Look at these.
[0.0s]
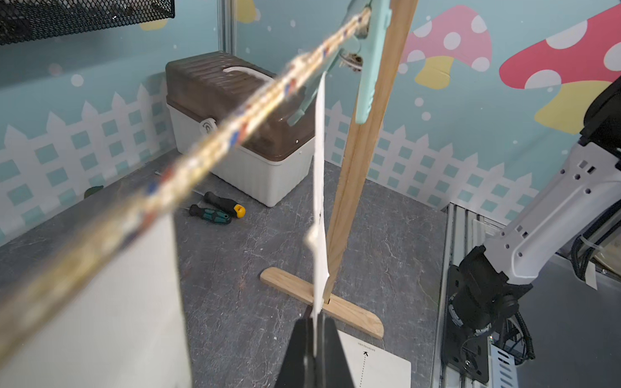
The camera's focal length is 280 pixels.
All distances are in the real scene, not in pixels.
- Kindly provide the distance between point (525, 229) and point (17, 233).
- I get 85 cm.
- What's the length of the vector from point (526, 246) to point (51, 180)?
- I get 81 cm.
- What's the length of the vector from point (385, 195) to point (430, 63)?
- It comes to 31 cm.
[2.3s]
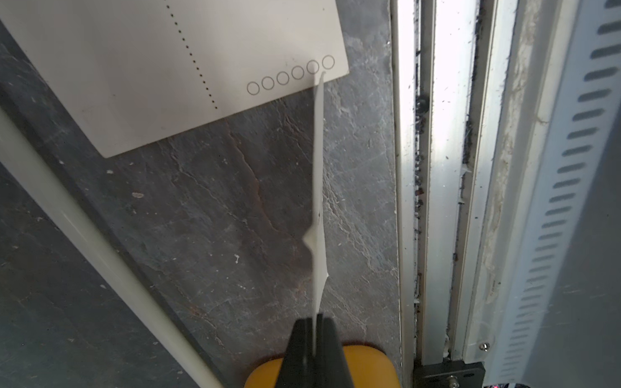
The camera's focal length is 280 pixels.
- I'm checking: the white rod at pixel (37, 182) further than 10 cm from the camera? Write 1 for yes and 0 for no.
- 1
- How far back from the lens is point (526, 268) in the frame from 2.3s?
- 22 cm from the camera.
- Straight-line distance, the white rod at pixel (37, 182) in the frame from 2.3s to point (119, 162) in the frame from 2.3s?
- roughly 5 cm
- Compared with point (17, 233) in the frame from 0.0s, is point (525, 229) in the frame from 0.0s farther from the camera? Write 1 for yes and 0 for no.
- 0
